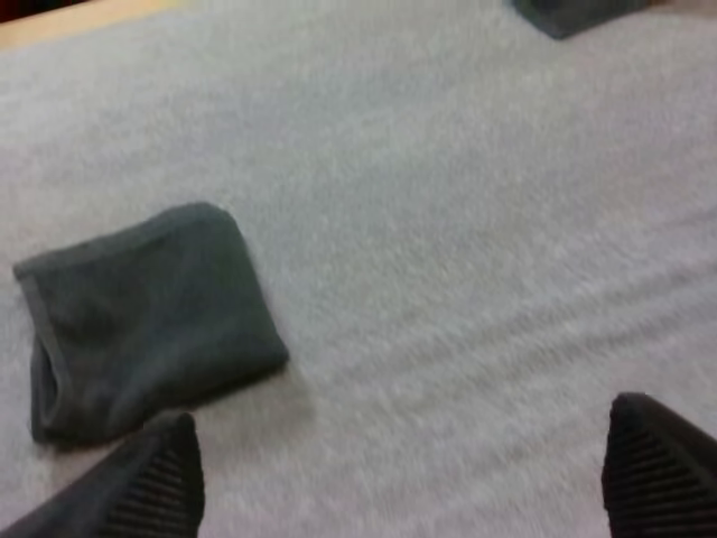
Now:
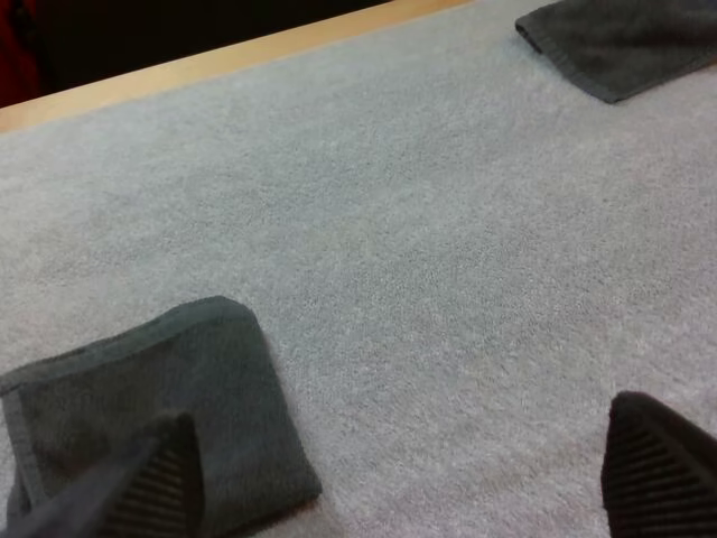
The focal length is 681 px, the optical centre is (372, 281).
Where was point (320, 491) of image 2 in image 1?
[289, 359]
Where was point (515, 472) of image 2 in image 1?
[447, 348]
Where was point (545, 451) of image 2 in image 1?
[472, 332]
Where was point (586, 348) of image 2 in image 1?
[513, 252]
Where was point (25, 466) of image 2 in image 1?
[43, 333]
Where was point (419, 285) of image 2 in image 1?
[378, 198]
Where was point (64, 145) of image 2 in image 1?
[57, 63]
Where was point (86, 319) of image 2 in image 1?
[86, 222]
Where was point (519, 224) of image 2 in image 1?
[467, 147]
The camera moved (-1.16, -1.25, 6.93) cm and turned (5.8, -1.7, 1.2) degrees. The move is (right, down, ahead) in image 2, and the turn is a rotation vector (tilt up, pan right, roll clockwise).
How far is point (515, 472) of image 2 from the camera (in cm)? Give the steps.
Same point in image 1: (447, 348)
Lens distortion: small
Without the rotation = (447, 348) rotated by (-5.8, 1.7, -1.2) degrees = (471, 417)
Disparity in y = 417 - 472 = -55 px
Pixels from centre = 417 - 281 = 136 px
Depth = (focal length · move down - pixels from centre · move ahead) / disparity = (681 · (-1.25) - 136 · 6.93) / (-55) = (-851.25 - 942.48) / (-55) = -1793.73 / (-55) = 32.6 cm
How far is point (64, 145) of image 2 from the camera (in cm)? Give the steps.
Same point in image 1: (57, 63)
Lens distortion: small
Without the rotation = (57, 63) rotated by (-5.8, 1.7, -1.2) degrees = (85, 145)
Disparity in x = 85 - 64 = 21 px
Pixels from centre = 85 - 372 = -287 px
Depth = (focal length · move right - pixels from centre · move ahead) / disparity = (681 · (-1.16) - (-287) · 6.93) / 21 = (-789.96 - (-1988.91)) / 21 = 1198.95 / 21 = 57.1 cm
